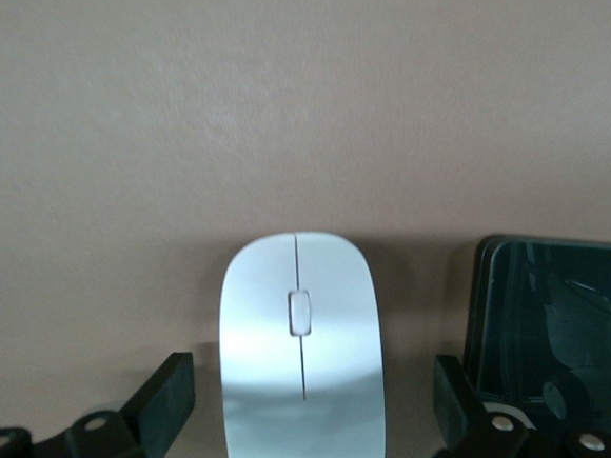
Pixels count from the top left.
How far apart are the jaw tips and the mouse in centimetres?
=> 2 cm
